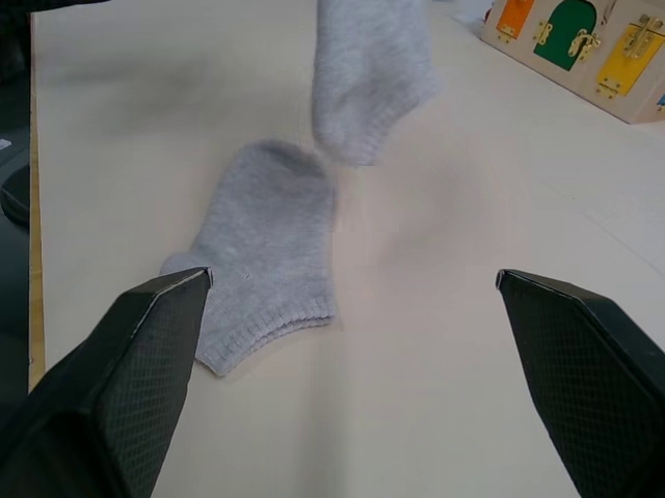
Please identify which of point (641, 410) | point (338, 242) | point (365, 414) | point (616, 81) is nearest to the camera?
point (641, 410)

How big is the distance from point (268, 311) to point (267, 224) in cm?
6.7

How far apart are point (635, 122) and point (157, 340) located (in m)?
0.628

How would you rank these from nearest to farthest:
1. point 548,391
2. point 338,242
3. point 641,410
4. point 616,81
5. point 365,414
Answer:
point 641,410 < point 548,391 < point 365,414 < point 338,242 < point 616,81

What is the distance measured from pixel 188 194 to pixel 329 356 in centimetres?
14.4

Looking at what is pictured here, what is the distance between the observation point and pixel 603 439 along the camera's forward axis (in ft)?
0.210

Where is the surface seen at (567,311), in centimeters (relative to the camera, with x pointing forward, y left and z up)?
(7.3, -4.2, -1.2)

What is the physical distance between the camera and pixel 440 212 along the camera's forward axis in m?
0.295

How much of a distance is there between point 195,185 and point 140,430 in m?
0.228

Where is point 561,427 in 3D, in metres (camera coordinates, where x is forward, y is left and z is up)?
(0.075, -0.042, -0.034)

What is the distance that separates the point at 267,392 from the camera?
17.7 cm

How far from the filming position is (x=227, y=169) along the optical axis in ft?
0.951

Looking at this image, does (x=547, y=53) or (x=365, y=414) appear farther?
(x=547, y=53)

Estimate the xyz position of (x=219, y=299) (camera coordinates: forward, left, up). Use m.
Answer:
(0.207, 0.057, -0.027)

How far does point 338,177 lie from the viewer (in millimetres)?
304

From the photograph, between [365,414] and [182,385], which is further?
[365,414]

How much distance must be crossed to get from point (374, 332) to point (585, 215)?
23.2 centimetres

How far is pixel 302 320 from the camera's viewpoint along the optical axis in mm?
206

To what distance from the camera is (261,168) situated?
290 millimetres

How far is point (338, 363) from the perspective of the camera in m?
0.193

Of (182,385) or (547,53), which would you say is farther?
(547,53)

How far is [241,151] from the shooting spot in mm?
296

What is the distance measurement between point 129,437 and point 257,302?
0.486ft
